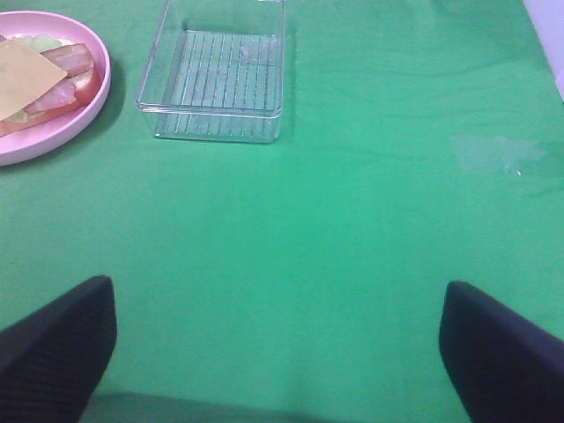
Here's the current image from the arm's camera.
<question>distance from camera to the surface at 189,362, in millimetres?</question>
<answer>318 millimetres</answer>
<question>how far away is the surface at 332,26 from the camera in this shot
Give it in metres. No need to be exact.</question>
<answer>0.55 metres</answer>
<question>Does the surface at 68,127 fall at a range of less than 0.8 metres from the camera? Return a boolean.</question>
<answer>true</answer>
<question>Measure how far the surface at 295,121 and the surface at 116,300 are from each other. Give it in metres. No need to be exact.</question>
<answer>0.24 metres</answer>
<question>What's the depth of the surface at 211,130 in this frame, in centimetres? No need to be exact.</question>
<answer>43 centimetres</answer>
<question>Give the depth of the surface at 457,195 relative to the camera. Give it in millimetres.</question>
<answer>413 millimetres</answer>
